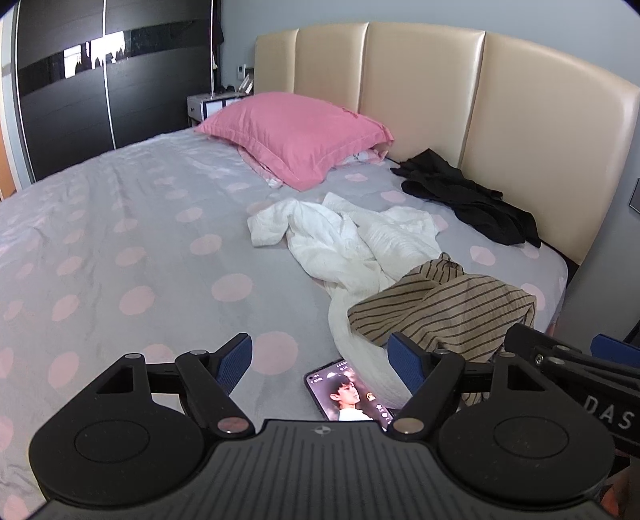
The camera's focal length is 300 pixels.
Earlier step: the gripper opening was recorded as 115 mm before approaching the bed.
**Question:** The crumpled white garment located at (343, 244) nearer to the lens than the pink pillow located at (296, 135)? Write 1 for yes and 0 for no.
**Answer:** 1

**Question:** depth check: the point at (427, 347) vs the beige headboard located at (420, 92), which is farther
**Answer:** the beige headboard located at (420, 92)

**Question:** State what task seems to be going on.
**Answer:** The gripper seems to be tidying up clothes left on a bed.

**Question:** Measure how far the beige headboard located at (420, 92) and the pink pillow located at (296, 135) are from each other.
**Answer:** 0.430 meters

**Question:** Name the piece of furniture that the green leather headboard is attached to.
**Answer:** A bed, but its headboard is beige, not green.

**Question:** What's the distance to the point at (308, 256) from the camera position?
**Answer:** 0.551 meters

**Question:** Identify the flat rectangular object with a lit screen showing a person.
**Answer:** It is a smartphone.

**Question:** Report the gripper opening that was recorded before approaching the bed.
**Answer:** 115 mm

